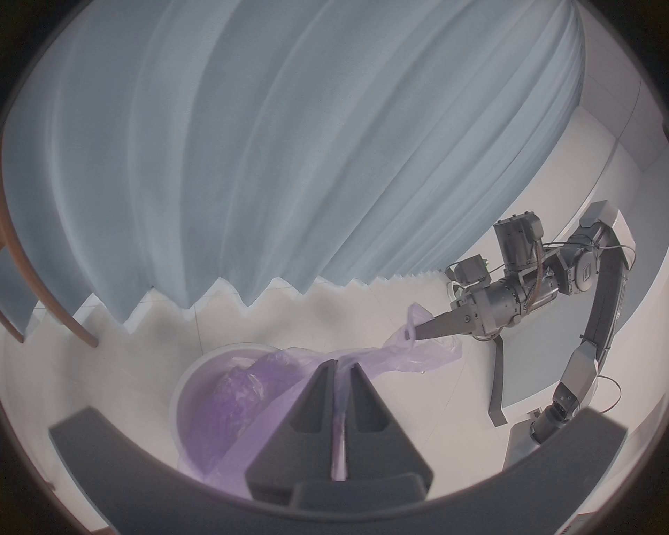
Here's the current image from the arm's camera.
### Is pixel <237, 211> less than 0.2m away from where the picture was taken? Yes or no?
no

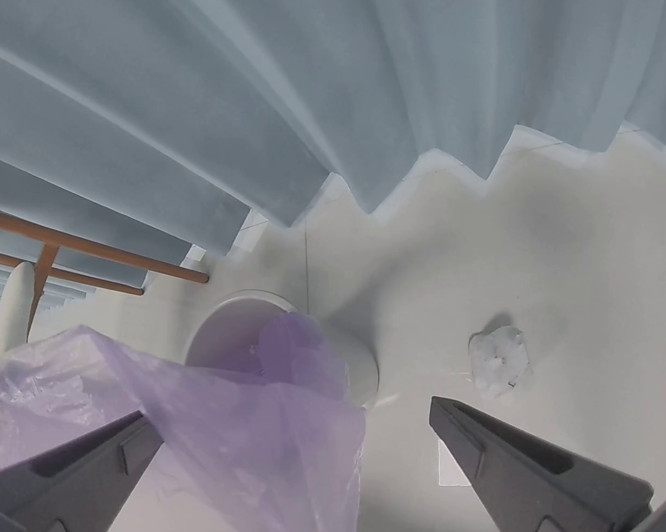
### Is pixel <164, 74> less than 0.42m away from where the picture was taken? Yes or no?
yes

